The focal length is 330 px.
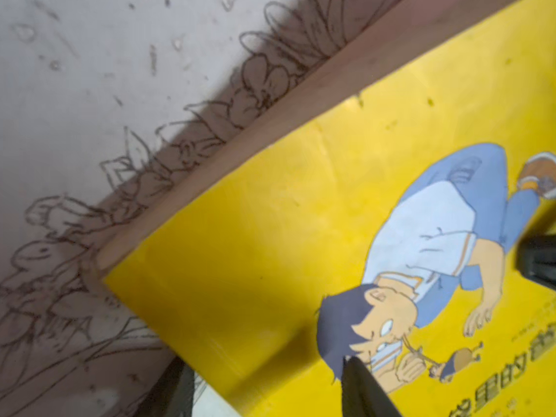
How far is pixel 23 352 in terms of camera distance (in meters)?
0.075

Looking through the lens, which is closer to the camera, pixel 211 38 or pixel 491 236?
pixel 211 38

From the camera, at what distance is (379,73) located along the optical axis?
78mm

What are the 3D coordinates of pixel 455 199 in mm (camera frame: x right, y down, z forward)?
(52, -3, 98)

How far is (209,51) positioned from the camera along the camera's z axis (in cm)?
7.8

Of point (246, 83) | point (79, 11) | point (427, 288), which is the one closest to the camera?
point (79, 11)

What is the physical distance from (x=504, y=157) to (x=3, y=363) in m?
0.137

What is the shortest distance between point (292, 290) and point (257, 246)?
18 mm

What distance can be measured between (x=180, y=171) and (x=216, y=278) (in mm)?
26

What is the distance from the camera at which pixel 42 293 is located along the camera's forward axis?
0.242ft

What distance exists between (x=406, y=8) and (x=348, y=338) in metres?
0.101

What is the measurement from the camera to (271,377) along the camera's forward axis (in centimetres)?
10.0

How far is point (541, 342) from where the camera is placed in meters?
0.149

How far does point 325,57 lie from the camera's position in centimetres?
9.6

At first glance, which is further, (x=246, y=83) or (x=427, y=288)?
(x=427, y=288)

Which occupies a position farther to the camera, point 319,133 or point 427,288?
point 427,288

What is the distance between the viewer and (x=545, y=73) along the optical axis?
0.292ft

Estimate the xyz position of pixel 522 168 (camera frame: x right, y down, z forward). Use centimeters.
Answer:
(7.4, -1.2, 10.2)

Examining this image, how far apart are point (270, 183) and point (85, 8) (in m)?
0.051

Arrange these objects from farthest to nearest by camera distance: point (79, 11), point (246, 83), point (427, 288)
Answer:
1. point (427, 288)
2. point (246, 83)
3. point (79, 11)

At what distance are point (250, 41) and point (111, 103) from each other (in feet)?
0.121

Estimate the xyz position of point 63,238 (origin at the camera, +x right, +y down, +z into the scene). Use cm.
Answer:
(-4.8, 0.6, 7.3)

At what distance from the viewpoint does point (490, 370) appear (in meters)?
0.145
